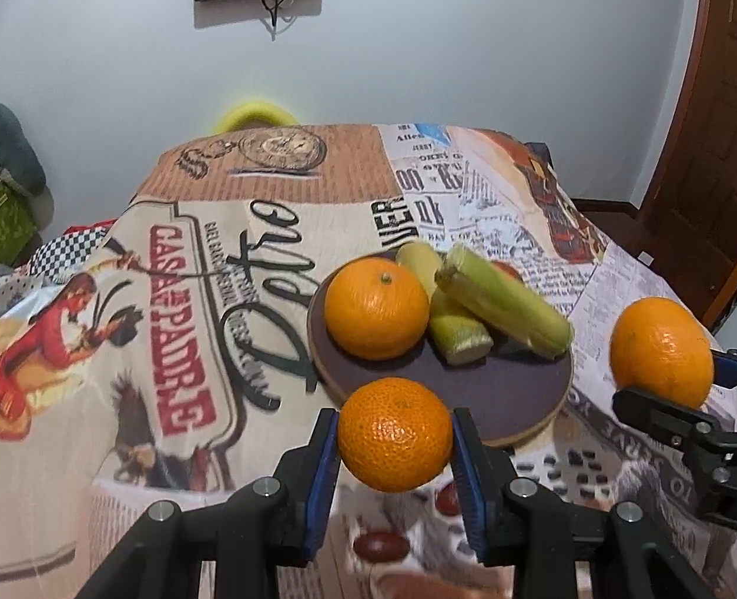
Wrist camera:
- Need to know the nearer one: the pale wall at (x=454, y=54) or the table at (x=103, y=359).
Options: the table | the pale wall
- the table
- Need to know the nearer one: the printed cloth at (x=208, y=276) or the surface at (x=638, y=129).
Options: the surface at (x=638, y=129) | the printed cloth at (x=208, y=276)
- the printed cloth at (x=208, y=276)
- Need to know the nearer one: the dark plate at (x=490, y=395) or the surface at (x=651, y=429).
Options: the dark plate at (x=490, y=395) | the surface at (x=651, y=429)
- the surface at (x=651, y=429)
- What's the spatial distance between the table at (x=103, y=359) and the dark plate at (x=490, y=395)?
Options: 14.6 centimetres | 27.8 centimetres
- 27.8 centimetres
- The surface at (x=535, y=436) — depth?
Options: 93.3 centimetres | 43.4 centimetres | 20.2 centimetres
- 20.2 centimetres
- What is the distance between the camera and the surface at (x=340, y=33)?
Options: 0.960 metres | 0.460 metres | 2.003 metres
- 0.960 metres
